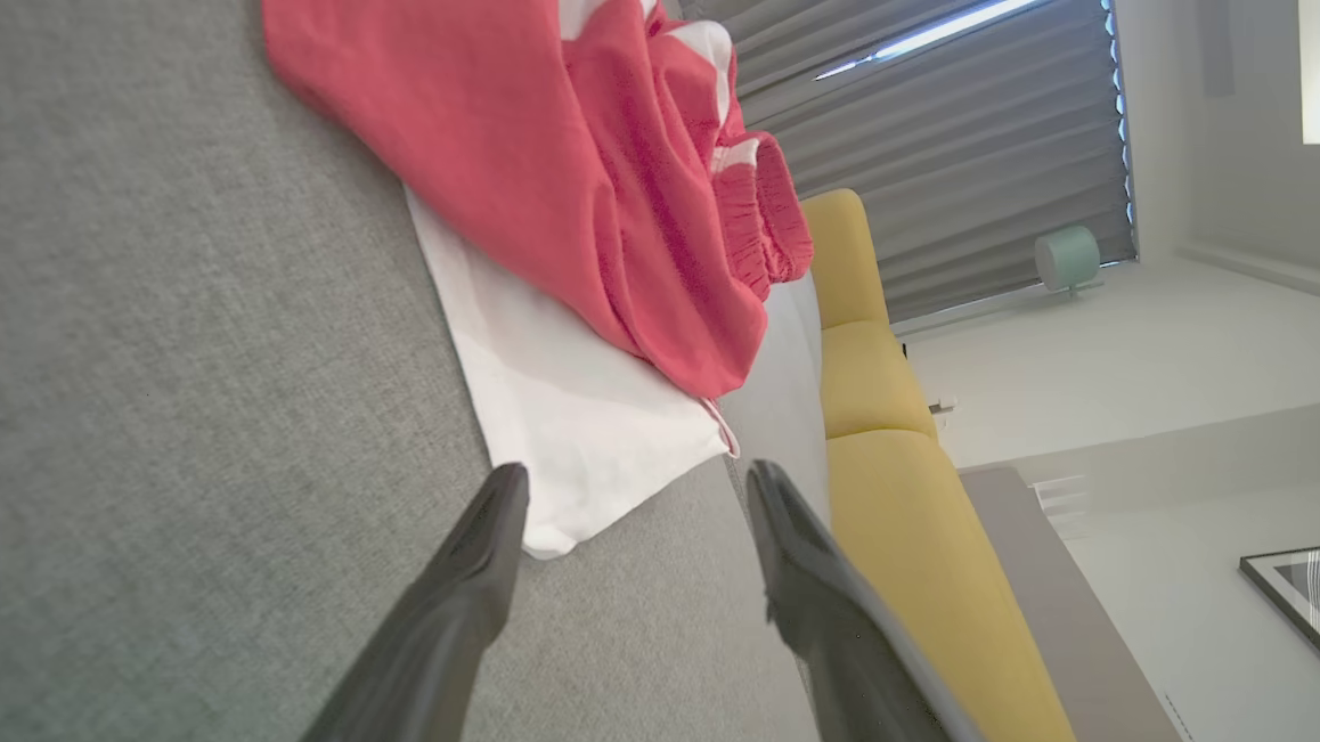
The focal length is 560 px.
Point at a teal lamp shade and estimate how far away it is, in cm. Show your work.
Location: (1067, 249)
Opposite edges: (1059, 230), (1077, 286)
Apparent size = √((1077 − 1059)² + (286 − 230)²) = 59 px
Actual size ≈ 29.8 cm
Distance from the camera = focal length × actual size ÷ apparent size = 560 × 29.8 ÷ 59 = 282.8 cm
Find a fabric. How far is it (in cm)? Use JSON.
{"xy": [555, 123], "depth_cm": 15.6}
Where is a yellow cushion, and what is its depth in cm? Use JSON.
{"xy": [904, 520], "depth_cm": 125.8}
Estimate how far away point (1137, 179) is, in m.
2.88
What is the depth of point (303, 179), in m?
0.14
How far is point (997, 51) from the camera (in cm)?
281.9
